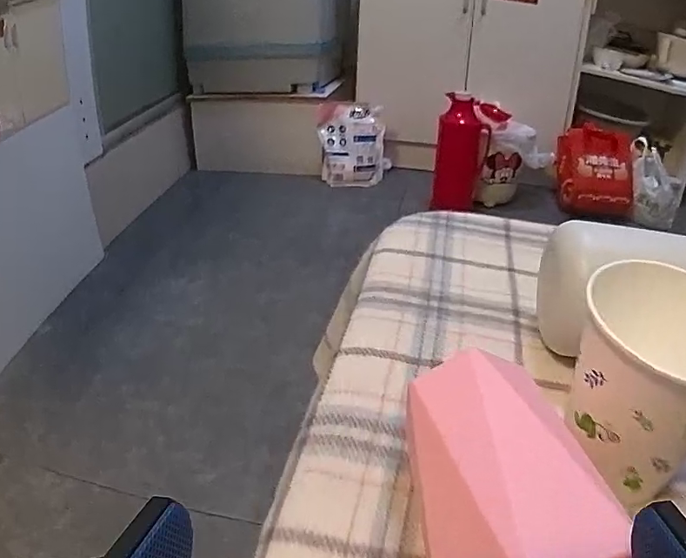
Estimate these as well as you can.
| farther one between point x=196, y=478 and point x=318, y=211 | point x=318, y=211 |
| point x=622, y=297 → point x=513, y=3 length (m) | 1.59 |
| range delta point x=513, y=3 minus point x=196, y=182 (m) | -0.33 |
